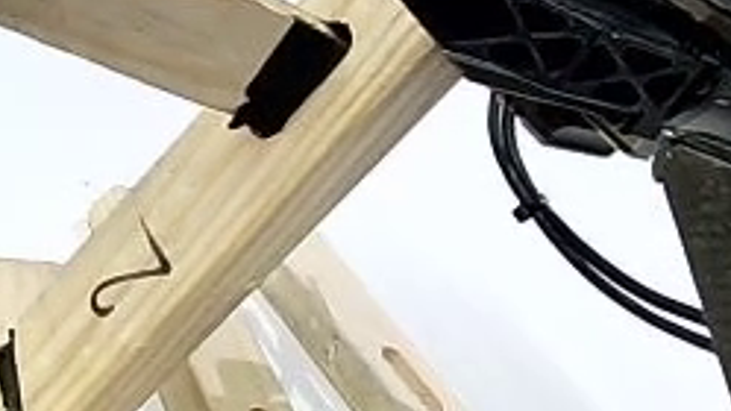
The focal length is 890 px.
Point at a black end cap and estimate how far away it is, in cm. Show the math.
Pixel: (309, 54)
Opposite edges: (253, 131), (327, 25)
Size in the image = sqrt((327 - 253)^2 + (131 - 25)^2) = 129 px
True size: about 3.0 cm
Depth = focal length * true size / size in the image = 890 * 3.0 / 129 = 20.7 cm
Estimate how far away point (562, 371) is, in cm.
45.6
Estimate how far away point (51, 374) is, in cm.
21.9
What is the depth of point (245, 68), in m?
0.20
